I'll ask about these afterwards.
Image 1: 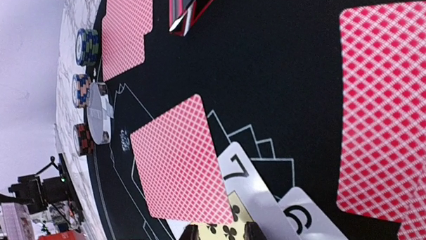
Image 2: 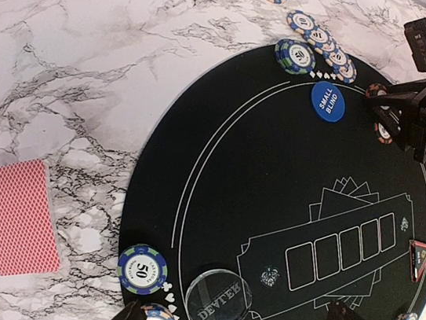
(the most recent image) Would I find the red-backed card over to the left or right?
left
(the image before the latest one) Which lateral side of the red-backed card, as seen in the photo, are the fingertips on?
left
